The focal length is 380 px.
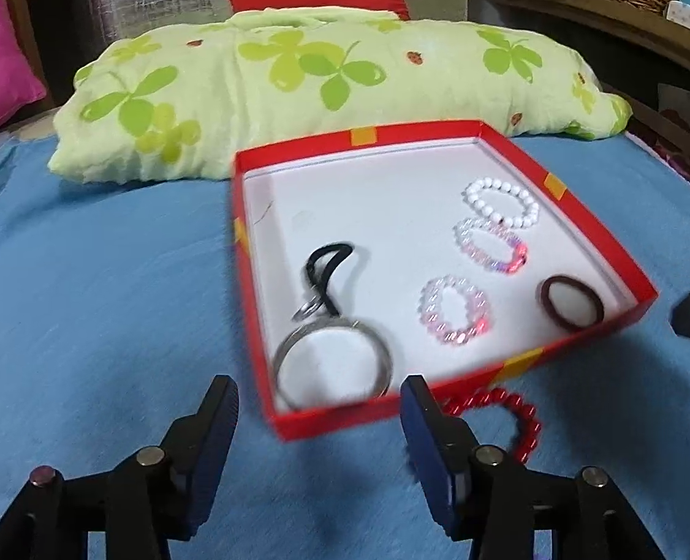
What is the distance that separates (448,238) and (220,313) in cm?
16.8

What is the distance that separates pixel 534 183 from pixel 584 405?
0.215 metres

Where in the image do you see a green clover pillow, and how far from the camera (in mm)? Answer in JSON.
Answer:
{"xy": [316, 82], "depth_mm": 347}

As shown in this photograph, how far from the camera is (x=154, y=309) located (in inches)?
9.20

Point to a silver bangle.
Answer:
(334,372)

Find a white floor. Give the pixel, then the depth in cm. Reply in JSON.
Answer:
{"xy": [347, 210], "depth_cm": 29.6}

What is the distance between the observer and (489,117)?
1.253 ft

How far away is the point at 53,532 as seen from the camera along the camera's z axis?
0.142 feet

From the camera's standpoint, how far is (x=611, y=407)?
17.2 cm

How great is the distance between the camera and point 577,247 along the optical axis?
0.864 ft

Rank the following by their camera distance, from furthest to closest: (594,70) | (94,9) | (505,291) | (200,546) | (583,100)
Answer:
(594,70) → (94,9) → (583,100) → (505,291) → (200,546)

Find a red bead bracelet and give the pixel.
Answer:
[515,421]

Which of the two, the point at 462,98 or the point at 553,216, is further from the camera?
the point at 462,98

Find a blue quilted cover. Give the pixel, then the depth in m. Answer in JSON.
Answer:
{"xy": [102, 296], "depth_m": 0.243}

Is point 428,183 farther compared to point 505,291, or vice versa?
point 428,183

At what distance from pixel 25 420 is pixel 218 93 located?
13.06 inches

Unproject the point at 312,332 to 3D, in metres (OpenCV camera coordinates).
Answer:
(-0.018, 0.031, 0.216)

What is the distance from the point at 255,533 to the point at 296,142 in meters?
0.317

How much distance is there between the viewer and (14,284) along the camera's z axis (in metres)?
0.256

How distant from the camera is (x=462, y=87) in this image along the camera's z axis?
367 millimetres

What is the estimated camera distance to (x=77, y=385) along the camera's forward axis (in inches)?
7.40

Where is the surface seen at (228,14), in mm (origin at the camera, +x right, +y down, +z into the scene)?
(-268, -651, 715)

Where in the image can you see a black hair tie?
[331, 262]
